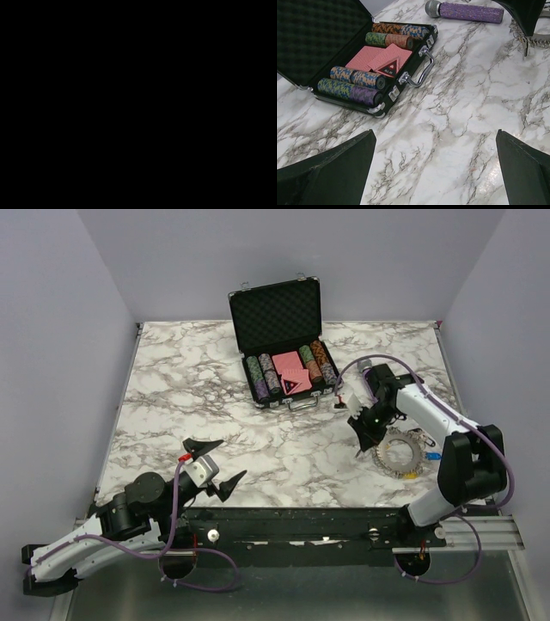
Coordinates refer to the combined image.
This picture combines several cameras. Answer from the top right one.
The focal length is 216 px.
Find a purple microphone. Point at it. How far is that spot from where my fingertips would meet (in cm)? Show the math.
Where the fingertips would meet: at (435, 136), depth ≈ 14.9 cm
Purple microphone: at (470, 12), depth ≈ 59.9 cm
Forward = object depth − fingertip depth = 59.9 − 14.9 = 45.0 cm
Right of the fingertips ≈ 8.0 cm
Down from the fingertips ≈ -28.9 cm
Distance = √(forward² + right² + down²) = √(45.0² + 8.0² + (-28.9)²) = 54.1 cm
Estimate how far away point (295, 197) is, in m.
0.071
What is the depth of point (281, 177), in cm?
7.1
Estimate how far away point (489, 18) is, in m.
0.582
